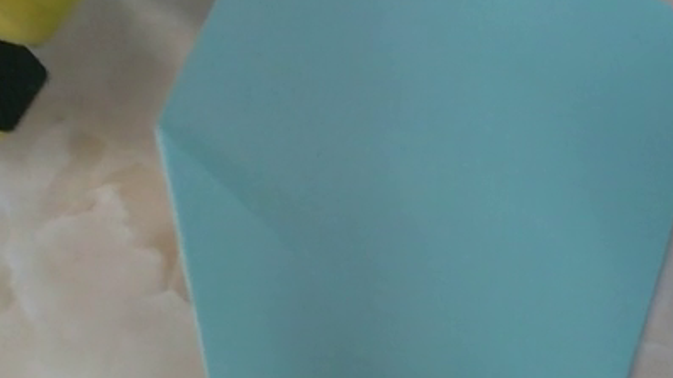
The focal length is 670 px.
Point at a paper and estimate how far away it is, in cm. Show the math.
Pixel: (431, 124)
Edges: (179, 216), (633, 353)
Span in the image = sqrt((633 - 179)^2 + (353 - 216)^2) = 474 px
True span ≈ 9.1 cm
Depth = focal length * true span / span in the image = 670 * 9.1 / 474 = 12.9 cm
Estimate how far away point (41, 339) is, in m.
0.136
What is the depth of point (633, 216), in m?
0.127
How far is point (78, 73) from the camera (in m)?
0.158
